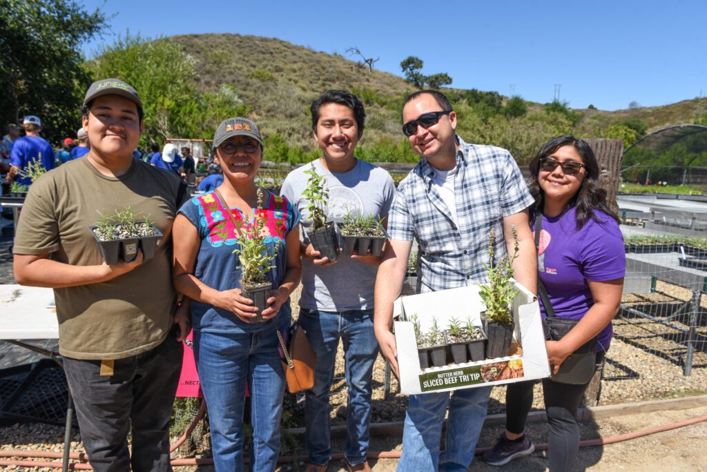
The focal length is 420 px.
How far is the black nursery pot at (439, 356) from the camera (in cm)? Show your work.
Endpoints: (438, 346), (438, 366)
True span ~ 8.4 cm
Span in the image = 366 - 346 = 20 px
Distance = focal length * true span / span in the image = 420 * 8.4 / 20 = 176.4 cm
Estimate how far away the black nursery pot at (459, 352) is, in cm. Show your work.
Endpoints: (458, 343), (458, 364)
True span ~ 8.8 cm
Span in the image = 364 - 343 = 21 px
Distance = focal length * true span / span in the image = 420 * 8.8 / 21 = 176.0 cm
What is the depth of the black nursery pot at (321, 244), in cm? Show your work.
Endpoints: (320, 226), (331, 261)
True span ~ 19.7 cm
Span in the image = sqrt((331 - 320)**2 + (261 - 226)**2) = 37 px
Distance = focal length * true span / span in the image = 420 * 19.7 / 37 = 223.6 cm
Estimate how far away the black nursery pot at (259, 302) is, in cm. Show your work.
Endpoints: (256, 285), (256, 322)
True span ~ 17.0 cm
Span in the image = 322 - 285 = 37 px
Distance = focal length * true span / span in the image = 420 * 17.0 / 37 = 193.0 cm
